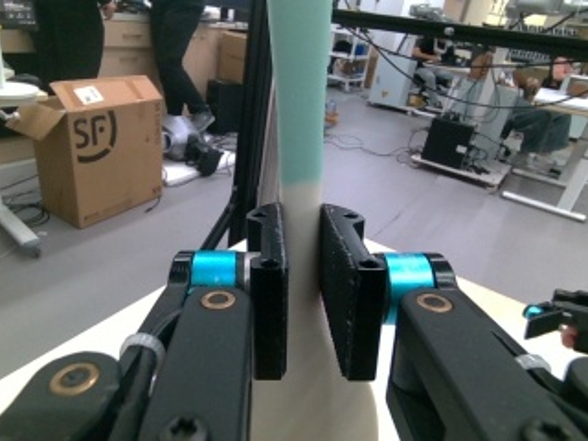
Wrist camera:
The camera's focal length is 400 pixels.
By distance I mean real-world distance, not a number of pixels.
The straight-line distance between the spot at pixel (96, 177) and the spot at pixel (149, 247) is 0.40m.
From the viewpoint of this photo, the spot at pixel (149, 247) is 1.71m away.
The vector from the spot at pixel (478, 67) to the spot at pixel (54, 215) has a length of 3.15m.
The distance separating the spot at pixel (188, 131) and the spot at pixel (192, 188) is roughly 0.46m.
The depth of the spot at pixel (478, 67) is 3.21m.
Of the two, the spot at pixel (96, 177) and the spot at pixel (188, 131), the one nearest the camera is the spot at pixel (96, 177).
In this image, the depth of the spot at pixel (54, 215) is roughly 1.80m.
The estimated depth of the spot at pixel (192, 188) from the camera is 2.32m.
